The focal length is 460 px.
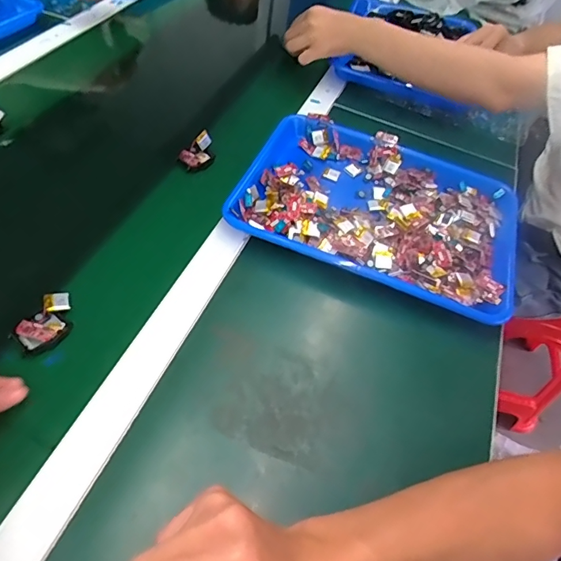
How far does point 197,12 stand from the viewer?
1.72m

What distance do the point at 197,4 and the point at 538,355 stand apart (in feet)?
5.58

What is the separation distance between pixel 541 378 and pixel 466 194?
3.222 feet

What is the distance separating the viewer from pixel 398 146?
24.57 inches

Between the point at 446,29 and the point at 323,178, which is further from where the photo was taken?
the point at 446,29

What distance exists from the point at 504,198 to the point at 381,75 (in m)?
0.29

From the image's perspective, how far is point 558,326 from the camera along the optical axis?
0.96 m

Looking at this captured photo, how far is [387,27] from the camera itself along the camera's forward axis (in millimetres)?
677

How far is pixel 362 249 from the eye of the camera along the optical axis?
500 millimetres

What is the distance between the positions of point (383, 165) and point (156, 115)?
60.35 inches

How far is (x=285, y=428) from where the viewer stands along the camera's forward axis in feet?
1.31

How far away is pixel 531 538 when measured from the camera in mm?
329

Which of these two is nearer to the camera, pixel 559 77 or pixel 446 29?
pixel 559 77

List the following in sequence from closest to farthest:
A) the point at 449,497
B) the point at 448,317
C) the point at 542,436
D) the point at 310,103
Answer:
the point at 449,497 < the point at 448,317 < the point at 310,103 < the point at 542,436

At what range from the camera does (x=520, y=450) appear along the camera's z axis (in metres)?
0.94

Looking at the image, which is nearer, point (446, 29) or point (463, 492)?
point (463, 492)

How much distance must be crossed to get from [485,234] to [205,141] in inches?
14.74

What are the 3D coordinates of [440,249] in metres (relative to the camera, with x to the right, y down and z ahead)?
(0.184, -0.036, 0.528)

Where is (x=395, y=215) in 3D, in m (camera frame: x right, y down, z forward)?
(0.139, -0.079, 0.557)

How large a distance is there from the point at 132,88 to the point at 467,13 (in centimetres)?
128.8

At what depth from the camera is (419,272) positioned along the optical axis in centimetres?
49.7

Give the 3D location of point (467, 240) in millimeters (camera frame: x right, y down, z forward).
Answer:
(225, -48, 554)

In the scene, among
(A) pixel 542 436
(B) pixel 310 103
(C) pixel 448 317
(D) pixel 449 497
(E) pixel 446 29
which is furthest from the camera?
(A) pixel 542 436
